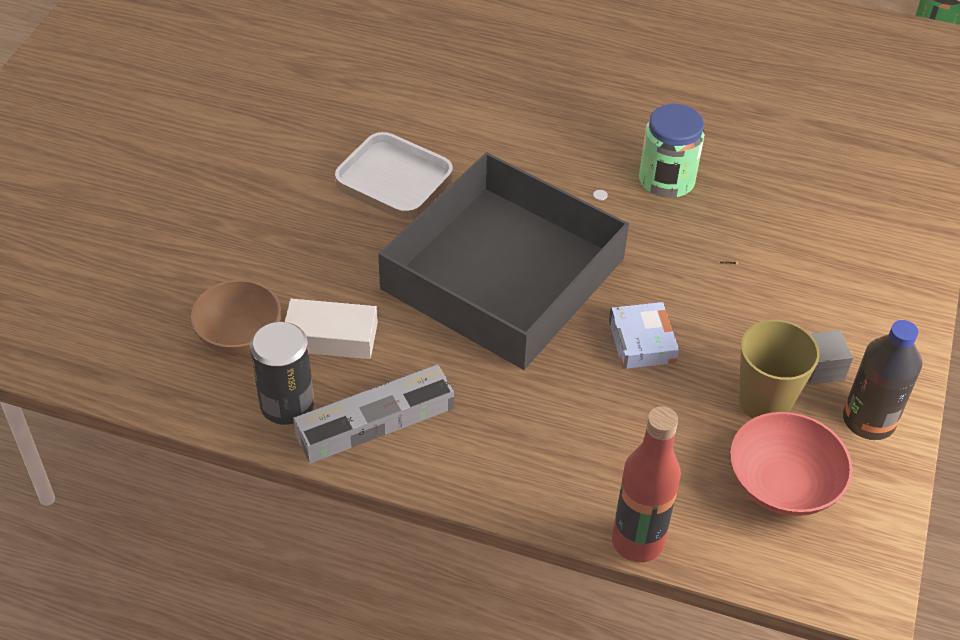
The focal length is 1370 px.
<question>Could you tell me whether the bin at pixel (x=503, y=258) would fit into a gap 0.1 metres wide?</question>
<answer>Nope.</answer>
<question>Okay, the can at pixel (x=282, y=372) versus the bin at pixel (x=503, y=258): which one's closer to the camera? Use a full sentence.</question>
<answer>In this photo, of the can at pixel (x=282, y=372) and the bin at pixel (x=503, y=258), the one closer to the camera is the can.</answer>
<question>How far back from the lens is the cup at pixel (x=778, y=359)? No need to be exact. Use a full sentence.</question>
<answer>The range from the camera to the cup at pixel (x=778, y=359) is 1.7 metres.</answer>
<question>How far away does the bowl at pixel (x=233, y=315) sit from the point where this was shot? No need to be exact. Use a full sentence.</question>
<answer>Seen from the camera, the bowl at pixel (x=233, y=315) lies at a depth of 1.8 metres.</answer>
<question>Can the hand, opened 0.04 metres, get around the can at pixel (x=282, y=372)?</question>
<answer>Nope.</answer>
